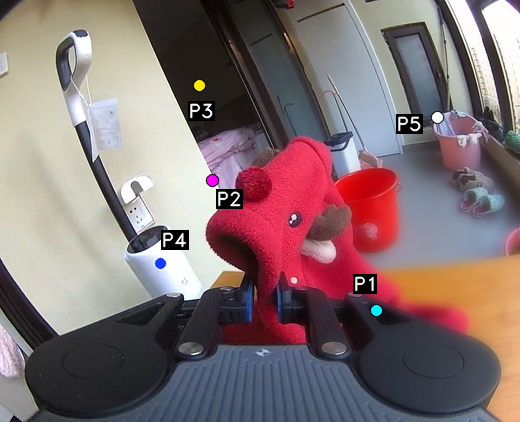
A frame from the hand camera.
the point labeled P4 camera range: 1.4 ft.
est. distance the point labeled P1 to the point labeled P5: 6.8 ft.
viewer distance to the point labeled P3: 6.9 ft.
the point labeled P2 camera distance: 3.0 ft.
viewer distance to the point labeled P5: 4.7 ft.
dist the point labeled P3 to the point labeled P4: 7.3 ft.
